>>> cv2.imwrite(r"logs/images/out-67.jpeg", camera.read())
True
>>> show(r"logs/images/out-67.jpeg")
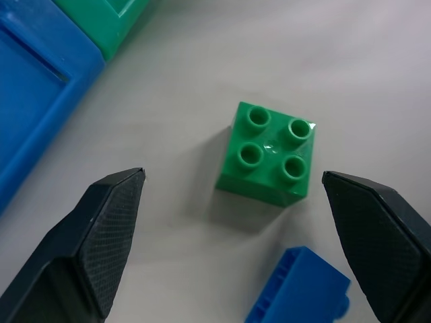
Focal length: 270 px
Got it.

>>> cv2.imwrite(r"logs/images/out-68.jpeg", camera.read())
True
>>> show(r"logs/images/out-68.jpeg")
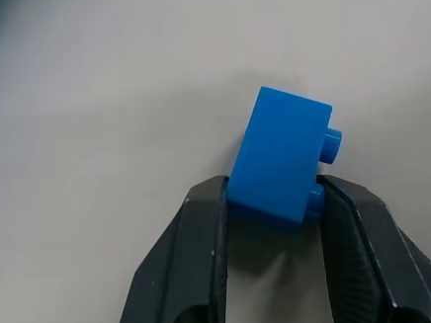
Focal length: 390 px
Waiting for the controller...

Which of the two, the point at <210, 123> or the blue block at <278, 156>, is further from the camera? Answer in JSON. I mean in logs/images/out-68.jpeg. {"result": "point at <210, 123>"}
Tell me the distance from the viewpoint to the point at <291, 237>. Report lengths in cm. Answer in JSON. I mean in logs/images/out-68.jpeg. {"result_cm": 10.0}
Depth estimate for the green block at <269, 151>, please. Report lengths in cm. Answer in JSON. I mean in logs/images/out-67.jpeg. {"result_cm": 10.3}
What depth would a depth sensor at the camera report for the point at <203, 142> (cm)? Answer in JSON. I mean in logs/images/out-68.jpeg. {"result_cm": 11.5}
